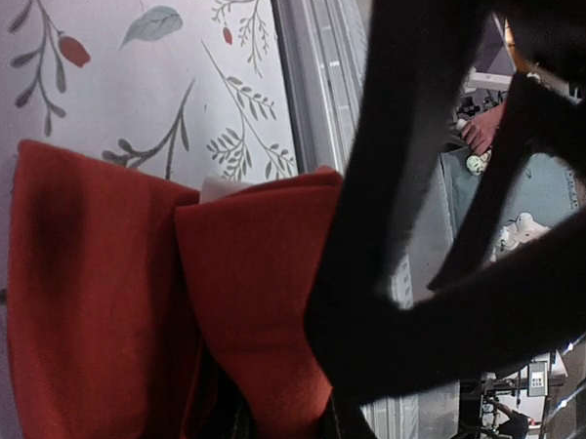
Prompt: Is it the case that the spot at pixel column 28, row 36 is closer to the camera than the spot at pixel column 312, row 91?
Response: Yes.

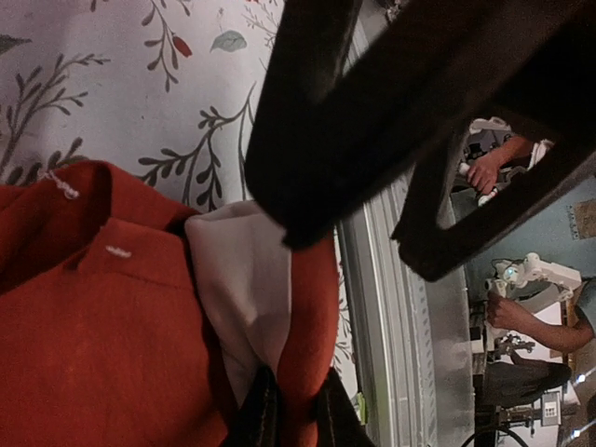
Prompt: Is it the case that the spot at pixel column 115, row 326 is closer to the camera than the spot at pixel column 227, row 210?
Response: Yes.

